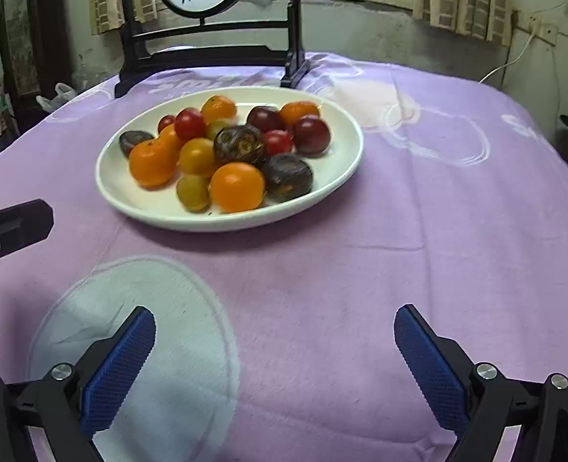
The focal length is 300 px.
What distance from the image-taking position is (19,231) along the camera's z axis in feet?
0.279

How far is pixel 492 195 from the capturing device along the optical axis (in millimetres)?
243

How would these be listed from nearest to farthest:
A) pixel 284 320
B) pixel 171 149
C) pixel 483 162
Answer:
pixel 284 320 → pixel 171 149 → pixel 483 162

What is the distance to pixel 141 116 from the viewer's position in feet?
1.014

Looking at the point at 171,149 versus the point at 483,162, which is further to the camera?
the point at 483,162

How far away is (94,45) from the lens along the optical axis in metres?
1.093

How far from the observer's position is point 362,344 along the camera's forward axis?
0.528 ft

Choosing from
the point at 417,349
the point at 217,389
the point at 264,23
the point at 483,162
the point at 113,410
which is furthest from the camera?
the point at 264,23

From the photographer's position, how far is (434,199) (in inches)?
9.61

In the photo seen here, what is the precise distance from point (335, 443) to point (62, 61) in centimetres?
184.0

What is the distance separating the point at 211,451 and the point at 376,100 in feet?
1.406

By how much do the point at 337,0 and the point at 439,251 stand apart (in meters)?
1.015

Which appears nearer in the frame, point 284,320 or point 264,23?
point 284,320

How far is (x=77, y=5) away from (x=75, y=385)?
176.9cm

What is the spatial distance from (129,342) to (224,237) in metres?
0.137

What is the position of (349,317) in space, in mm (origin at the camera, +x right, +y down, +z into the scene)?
(40, 53, 174)

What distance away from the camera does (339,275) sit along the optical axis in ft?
0.645

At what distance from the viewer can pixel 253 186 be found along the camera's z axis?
0.209 metres

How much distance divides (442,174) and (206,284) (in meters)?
0.241

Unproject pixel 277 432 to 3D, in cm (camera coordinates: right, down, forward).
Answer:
(-0.2, 10.1, 12.7)

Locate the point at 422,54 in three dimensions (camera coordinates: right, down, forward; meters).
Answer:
(0.502, -0.628, 0.858)

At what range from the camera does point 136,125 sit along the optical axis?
0.989ft

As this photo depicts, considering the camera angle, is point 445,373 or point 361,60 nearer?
point 445,373
